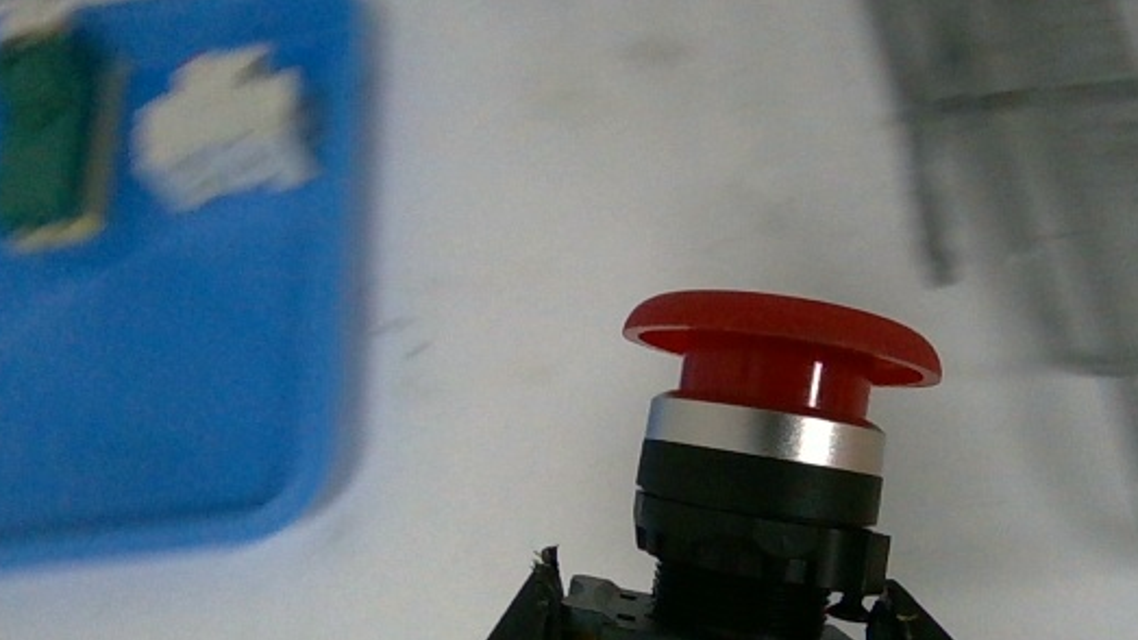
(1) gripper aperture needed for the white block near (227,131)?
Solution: approximately 0.079 m
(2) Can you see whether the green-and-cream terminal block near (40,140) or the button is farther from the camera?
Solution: the green-and-cream terminal block
